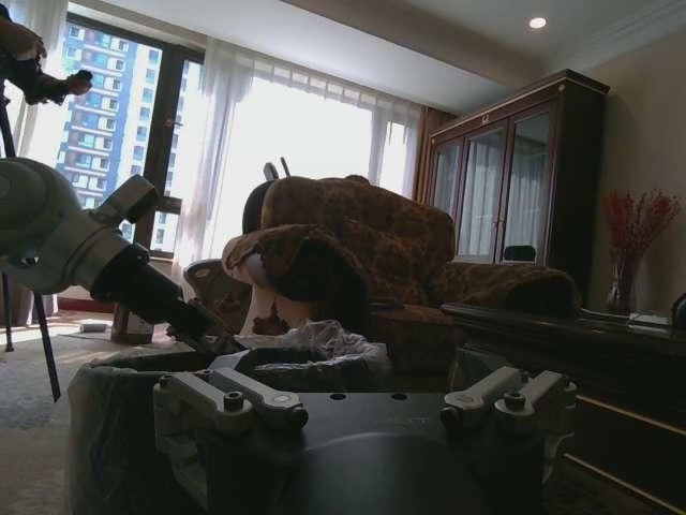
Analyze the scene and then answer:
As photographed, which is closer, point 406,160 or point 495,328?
point 495,328

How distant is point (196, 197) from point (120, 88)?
43.71 inches

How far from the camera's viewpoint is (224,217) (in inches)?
137.87

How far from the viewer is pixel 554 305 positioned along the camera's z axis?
58.86 inches

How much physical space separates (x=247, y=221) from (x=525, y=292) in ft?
3.927

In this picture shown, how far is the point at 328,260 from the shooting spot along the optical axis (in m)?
1.140

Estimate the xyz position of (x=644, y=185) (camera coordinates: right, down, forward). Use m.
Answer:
(1.875, -0.460, 2.535)

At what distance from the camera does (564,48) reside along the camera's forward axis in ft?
10.452

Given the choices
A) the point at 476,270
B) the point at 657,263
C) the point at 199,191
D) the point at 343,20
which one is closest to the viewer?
the point at 476,270

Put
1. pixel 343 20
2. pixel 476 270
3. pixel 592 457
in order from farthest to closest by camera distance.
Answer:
pixel 343 20, pixel 476 270, pixel 592 457

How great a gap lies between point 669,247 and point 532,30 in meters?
1.798

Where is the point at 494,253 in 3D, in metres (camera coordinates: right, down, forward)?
(1.170, -0.049, 3.125)

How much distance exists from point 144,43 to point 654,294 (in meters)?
4.113

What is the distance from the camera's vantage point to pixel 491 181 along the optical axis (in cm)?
328.4

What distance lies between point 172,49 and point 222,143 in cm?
93.1

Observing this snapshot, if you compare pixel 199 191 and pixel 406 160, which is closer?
pixel 199 191

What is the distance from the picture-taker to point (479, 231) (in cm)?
333.5

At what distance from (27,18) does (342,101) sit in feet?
7.947

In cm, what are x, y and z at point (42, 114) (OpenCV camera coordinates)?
(-227.7, -112.5, 319.1)

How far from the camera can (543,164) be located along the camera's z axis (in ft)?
9.214

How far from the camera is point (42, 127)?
10.515 feet

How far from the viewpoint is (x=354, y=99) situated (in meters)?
3.911
